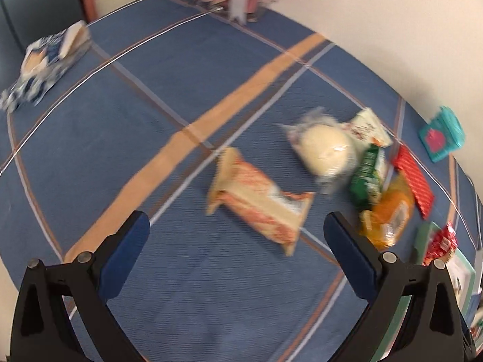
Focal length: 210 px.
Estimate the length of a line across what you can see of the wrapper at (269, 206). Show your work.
True span ≈ 8.8 cm
Edge pixels: (214, 177), (303, 224)
Span in pixels = √((303 - 214)² + (224 - 177)²) = 101 px
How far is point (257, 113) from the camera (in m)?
0.254
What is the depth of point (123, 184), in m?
0.190
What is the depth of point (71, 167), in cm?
18.7
